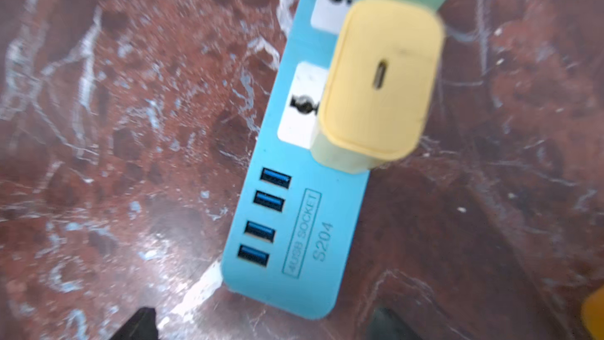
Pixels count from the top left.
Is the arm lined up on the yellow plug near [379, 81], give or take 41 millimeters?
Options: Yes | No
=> No
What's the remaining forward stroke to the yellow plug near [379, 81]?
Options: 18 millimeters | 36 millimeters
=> 18 millimeters
